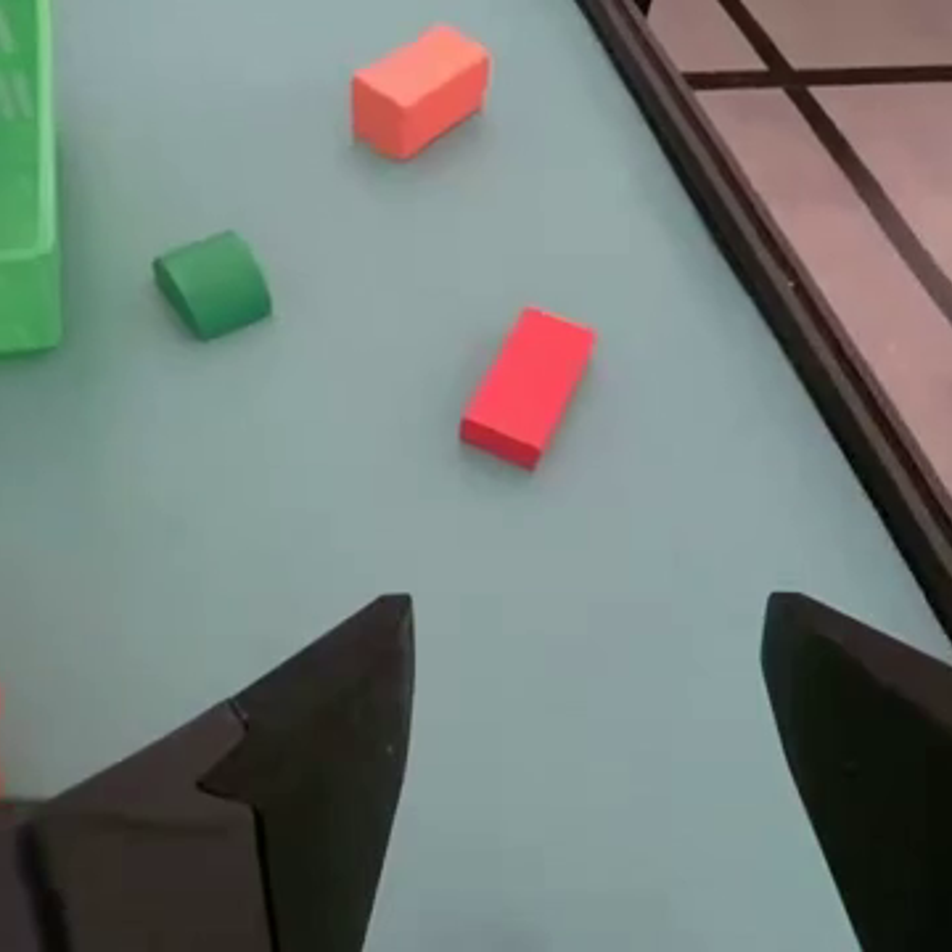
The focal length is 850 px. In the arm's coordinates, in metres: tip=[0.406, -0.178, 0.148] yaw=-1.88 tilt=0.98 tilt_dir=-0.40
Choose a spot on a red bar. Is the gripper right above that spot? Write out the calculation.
Red bar: at (530, 384)
Where the gripper would land: (469, 858)
Gap right in the image: about 0.014 m
Gap up in the image: about 0.153 m
Image right, in the arm's axes = (cos(yaw), sin(yaw)) = (cos(-1.88), sin(-1.88)) = (-0.304, -0.953)
Image up, in the arm's axes = (-sin(yaw), cos(yaw)) = (0.953, -0.304)
Move = gap right * image right + gap up * image up = 0.014 * (-0.304, -0.953) + 0.153 * (0.953, -0.304) = (0.142, -0.060) m
New position = tip + move = (0.406, -0.178) + (0.142, -0.060) = (0.548, -0.238) m
Distance to move = sqrt(0.142^2 + (-0.060)^2) = 0.154 m
Lined up (within 0.02 m)? 0.154 >= 0.02, so no
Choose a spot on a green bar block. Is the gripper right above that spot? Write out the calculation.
Green bar block: at (212, 281)
Where the gripper would land: (469, 858)
Gap right in the image: about -0.100 m
Gap up in the image: about 0.181 m
Image right, in the arm's axes = (cos(yaw), sin(yaw)) = (cos(-1.88), sin(-1.88)) = (-0.304, -0.953)
Image up, in the arm's axes = (-sin(yaw), cos(yaw)) = (0.953, -0.304)
Move = gap right * image right + gap up * image up = -0.100 * (-0.304, -0.953) + 0.181 * (0.953, -0.304) = (0.203, 0.040) m
New position = tip + move = (0.406, -0.178) + (0.203, 0.040) = (0.609, -0.138) m
Distance to move = sqrt(0.203^2 + 0.040^2) = 0.207 m
Lined up (within 0.02 m)? 0.207 >= 0.02, so no
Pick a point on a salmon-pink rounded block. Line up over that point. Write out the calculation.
Salmon-pink rounded block: at (416, 91)
Where the gripper would land: (469, 858)
Gap right in the image: about -0.036 m
Gap up in the image: about 0.291 m
Image right, in the arm's axes = (cos(yaw), sin(yaw)) = (cos(-1.88), sin(-1.88)) = (-0.304, -0.953)
Image up, in the arm's axes = (-sin(yaw), cos(yaw)) = (0.953, -0.304)
Move = gap right * image right + gap up * image up = -0.036 * (-0.304, -0.953) + 0.291 * (0.953, -0.304) = (0.288, -0.054) m
New position = tip + move = (0.406, -0.178) + (0.288, -0.054) = (0.694, -0.232) m
Distance to move = sqrt(0.288^2 + (-0.054)^2) = 0.293 m
Lined up already (within 0.02 m)? 0.293 >= 0.02, so no
